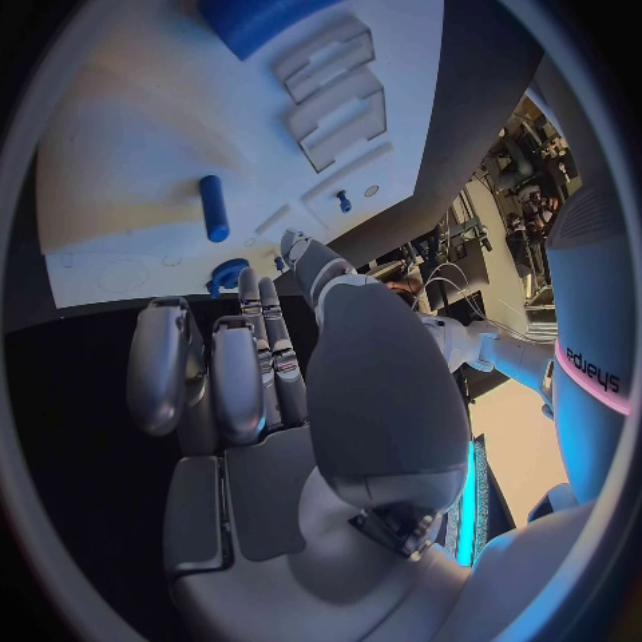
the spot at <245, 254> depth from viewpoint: 24.3 centimetres
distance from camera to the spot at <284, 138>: 10.8 centimetres
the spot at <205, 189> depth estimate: 9.9 centimetres
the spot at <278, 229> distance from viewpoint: 21.6 centimetres
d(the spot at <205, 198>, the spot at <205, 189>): 0.7 centimetres
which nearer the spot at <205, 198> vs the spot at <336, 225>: the spot at <205, 198>
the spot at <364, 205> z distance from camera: 24.4 centimetres
